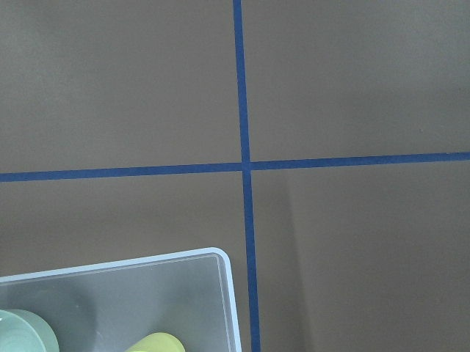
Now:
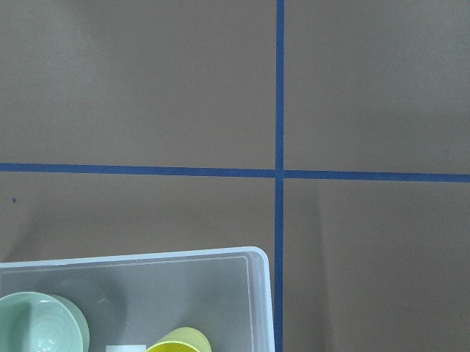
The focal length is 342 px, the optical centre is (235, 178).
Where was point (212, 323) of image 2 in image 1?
[186, 326]
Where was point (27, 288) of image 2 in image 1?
out of view
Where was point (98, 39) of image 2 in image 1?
[45, 36]
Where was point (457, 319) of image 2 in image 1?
[437, 302]
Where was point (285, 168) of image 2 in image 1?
[252, 160]
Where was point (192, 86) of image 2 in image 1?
[149, 80]
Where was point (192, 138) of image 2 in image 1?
[152, 135]
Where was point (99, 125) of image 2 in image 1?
[53, 129]
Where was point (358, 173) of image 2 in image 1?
[327, 160]
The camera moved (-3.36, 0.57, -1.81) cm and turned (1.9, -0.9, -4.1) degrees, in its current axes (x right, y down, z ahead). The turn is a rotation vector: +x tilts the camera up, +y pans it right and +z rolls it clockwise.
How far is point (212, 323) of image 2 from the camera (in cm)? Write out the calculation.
Same point in image 1: (186, 326)
Lens distortion: small
Corrected for the turn = (186, 326) rotated by (-1.9, 0.9, 4.1) degrees = (180, 336)
Disparity in x = 180 - 212 = -32 px
Pixels from centre = 180 - 235 = -55 px
Depth = (focal length * move right - pixels from centre * move ahead) / disparity = (342 * (-3.36) - (-55) * (-1.81)) / (-32) = (-1149.12 - 99.55) / (-32) = -1248.67 / (-32) = 39.0 cm
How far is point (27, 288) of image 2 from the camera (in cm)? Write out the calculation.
Same point in image 1: out of view, so can't triangulate
Estimated depth: about 39.2 cm
